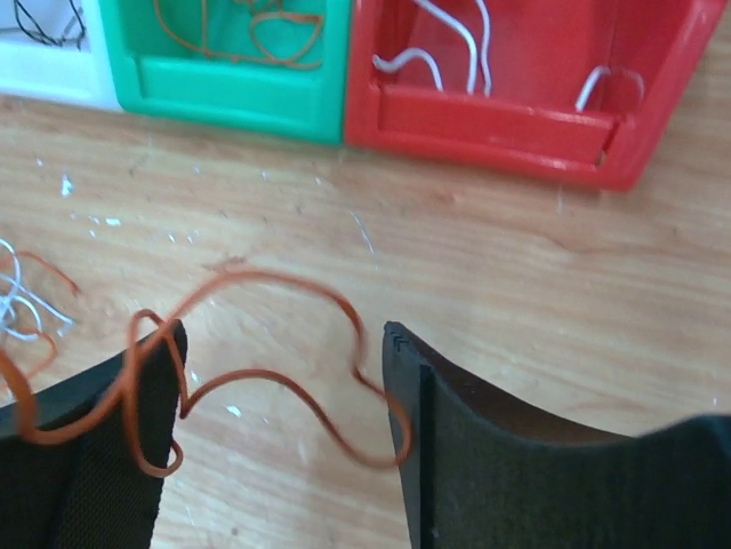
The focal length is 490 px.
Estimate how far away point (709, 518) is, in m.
0.035
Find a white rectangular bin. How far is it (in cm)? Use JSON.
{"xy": [48, 68], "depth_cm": 26.0}
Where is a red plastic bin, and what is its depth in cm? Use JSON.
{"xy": [520, 130], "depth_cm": 19.6}
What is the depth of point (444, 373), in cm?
10.2
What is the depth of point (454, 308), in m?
0.220
